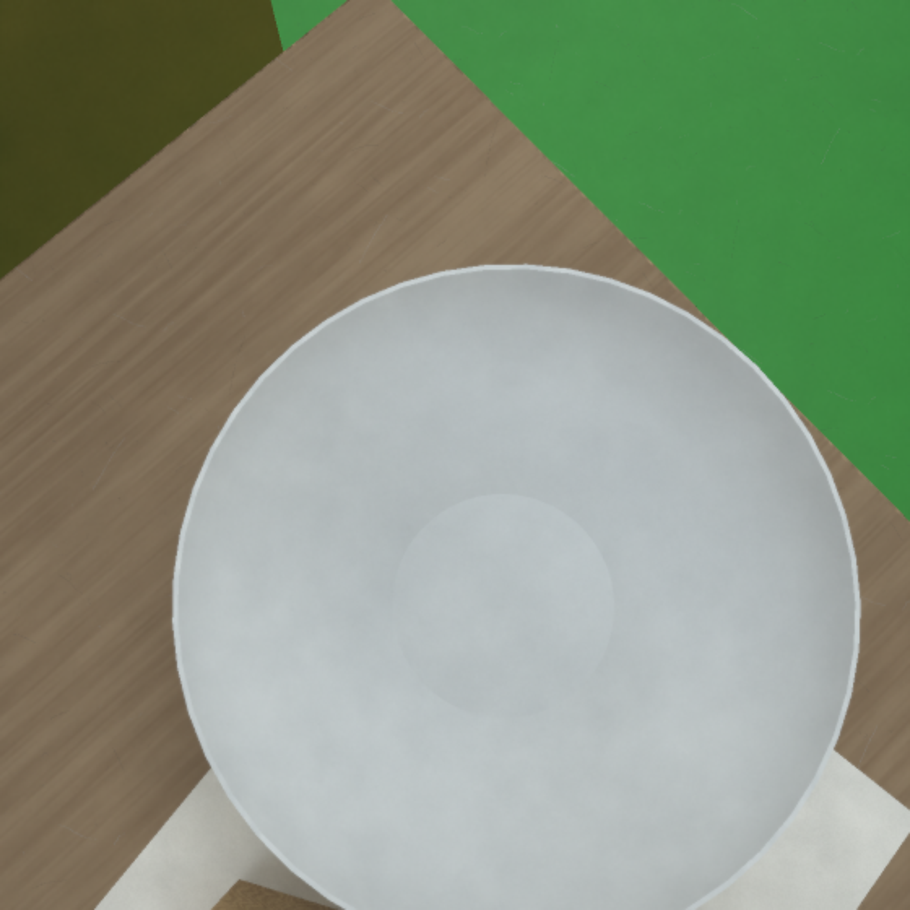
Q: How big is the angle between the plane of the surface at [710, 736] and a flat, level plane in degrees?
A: approximately 48°
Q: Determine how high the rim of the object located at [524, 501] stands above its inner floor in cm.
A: approximately 8 centimeters
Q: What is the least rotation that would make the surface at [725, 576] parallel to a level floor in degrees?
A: approximately 44°
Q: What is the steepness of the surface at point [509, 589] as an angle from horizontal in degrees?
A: approximately 0°
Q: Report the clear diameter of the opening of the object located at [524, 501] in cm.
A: approximately 23 centimeters
